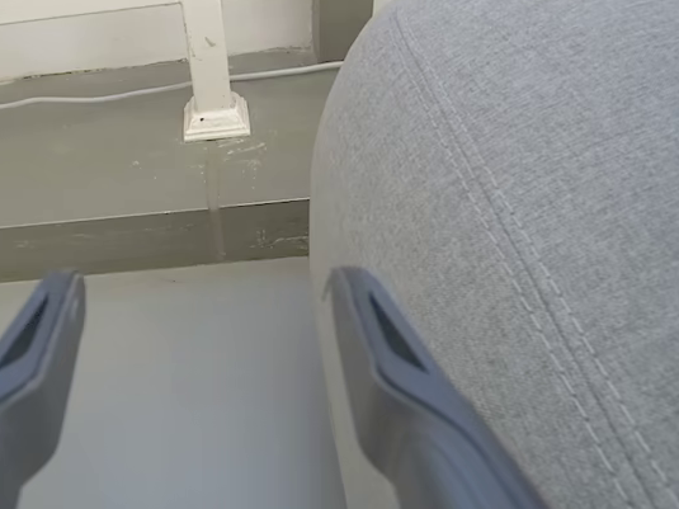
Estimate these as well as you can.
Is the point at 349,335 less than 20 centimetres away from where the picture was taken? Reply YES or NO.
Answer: YES.
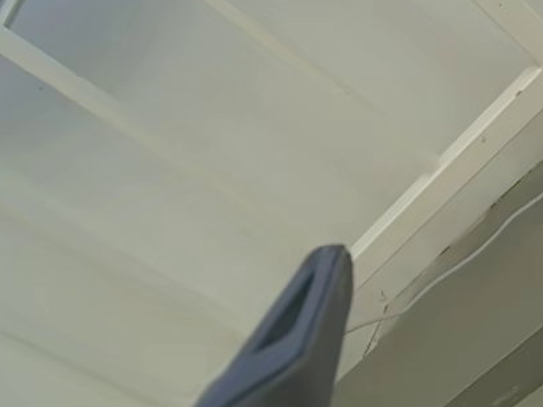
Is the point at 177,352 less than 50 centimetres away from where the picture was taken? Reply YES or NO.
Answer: NO.
